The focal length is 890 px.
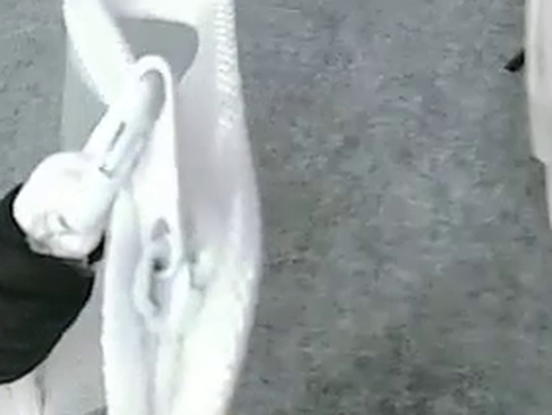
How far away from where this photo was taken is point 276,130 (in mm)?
356

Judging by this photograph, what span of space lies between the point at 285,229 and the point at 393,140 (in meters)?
0.051

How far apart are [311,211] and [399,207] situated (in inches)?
1.27

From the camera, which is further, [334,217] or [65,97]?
[65,97]

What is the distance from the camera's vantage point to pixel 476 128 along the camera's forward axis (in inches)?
12.96

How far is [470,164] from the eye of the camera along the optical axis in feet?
1.061

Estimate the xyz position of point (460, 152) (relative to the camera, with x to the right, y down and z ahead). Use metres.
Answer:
(0.065, -0.019, 0.327)

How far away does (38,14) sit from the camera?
1.418 ft

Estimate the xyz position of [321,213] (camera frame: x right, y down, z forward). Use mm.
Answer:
(16, 2, 332)

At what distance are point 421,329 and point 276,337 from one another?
0.164 feet

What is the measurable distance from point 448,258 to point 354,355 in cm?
4.5

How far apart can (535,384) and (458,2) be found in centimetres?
15.2

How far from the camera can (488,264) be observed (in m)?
0.304

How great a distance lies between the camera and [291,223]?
13.14 inches

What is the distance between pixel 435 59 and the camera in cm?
34.8

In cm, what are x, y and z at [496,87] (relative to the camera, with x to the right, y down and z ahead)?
(7.8, -4.2, 33.5)

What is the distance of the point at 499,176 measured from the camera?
1.043 feet

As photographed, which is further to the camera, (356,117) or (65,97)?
(65,97)

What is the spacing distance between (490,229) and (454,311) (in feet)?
0.103

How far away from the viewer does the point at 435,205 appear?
1.049 ft
